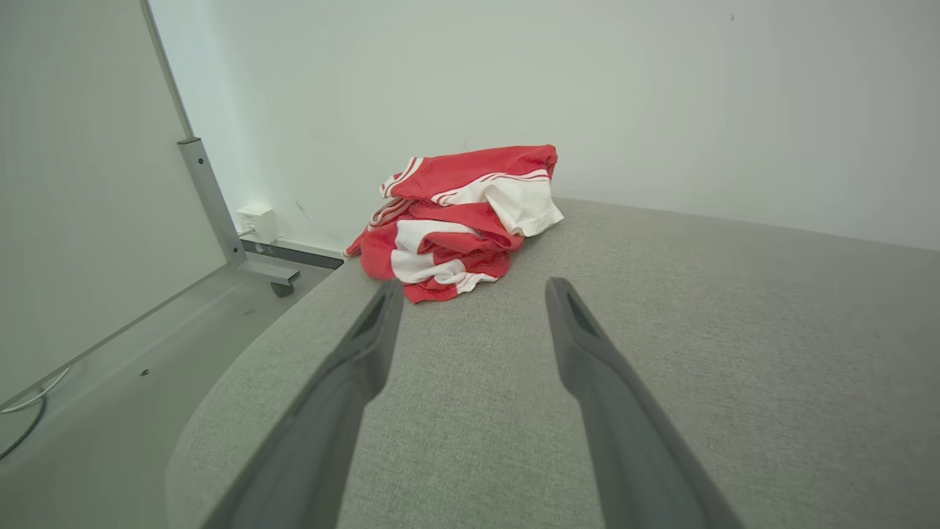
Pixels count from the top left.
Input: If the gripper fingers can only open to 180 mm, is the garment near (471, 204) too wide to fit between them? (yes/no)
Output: Yes
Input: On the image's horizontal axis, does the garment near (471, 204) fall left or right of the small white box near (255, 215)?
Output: Right
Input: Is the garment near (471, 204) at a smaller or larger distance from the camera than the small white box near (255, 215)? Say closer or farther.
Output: Closer
